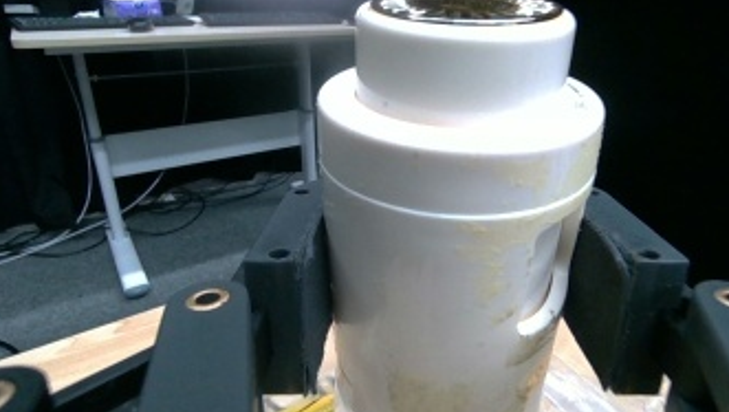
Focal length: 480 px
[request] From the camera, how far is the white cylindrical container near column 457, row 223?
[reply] about 59 mm
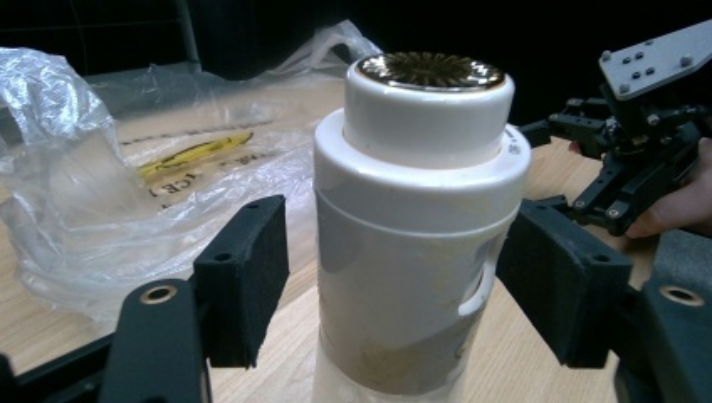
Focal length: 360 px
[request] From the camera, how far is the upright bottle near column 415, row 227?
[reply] about 71 mm
